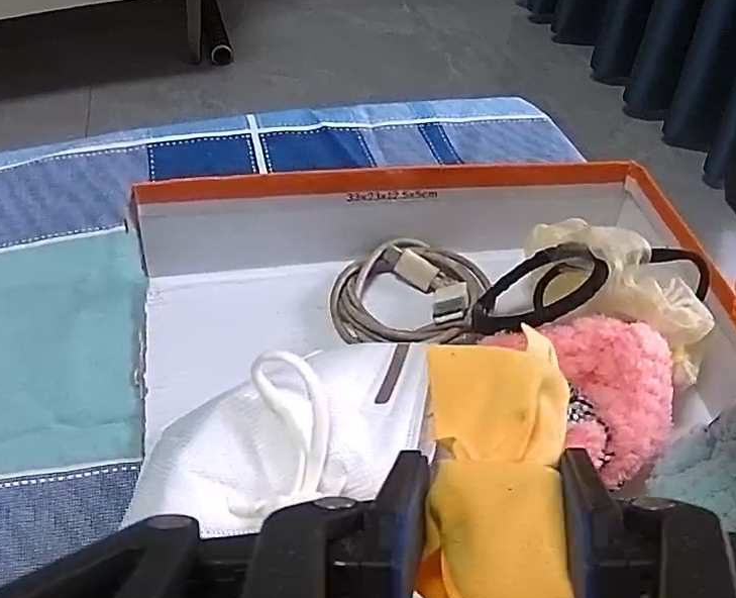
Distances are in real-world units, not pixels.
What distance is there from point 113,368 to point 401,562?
0.676ft

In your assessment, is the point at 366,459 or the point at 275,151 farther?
the point at 275,151

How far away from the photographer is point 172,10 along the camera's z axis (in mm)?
1373

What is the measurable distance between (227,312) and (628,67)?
117.3 cm

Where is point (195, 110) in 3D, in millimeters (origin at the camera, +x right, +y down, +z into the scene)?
(-275, -290, 1133)

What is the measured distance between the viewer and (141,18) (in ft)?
4.417

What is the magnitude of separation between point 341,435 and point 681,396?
12.1 cm

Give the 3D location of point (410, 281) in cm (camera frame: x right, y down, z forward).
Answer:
(1.7, -0.7, 30.3)

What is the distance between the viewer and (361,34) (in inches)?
53.30

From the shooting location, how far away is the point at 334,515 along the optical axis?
102mm

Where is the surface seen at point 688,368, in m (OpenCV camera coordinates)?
(0.107, 0.024, 0.236)

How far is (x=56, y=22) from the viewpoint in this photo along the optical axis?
4.346 feet

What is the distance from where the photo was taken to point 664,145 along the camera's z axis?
3.751 feet

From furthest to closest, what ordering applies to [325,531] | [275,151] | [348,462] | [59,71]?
[59,71]
[275,151]
[348,462]
[325,531]

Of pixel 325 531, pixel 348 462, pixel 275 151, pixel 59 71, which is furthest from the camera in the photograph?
pixel 59 71

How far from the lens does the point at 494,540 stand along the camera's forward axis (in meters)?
0.118

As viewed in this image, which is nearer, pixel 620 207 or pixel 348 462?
pixel 348 462

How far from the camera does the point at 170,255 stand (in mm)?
305

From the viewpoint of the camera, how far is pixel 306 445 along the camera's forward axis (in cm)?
20.1

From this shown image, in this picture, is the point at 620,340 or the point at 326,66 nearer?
the point at 620,340

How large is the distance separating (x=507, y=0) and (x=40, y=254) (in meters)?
1.429

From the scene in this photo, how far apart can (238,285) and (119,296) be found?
0.051 m

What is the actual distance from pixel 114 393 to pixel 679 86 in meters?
1.095
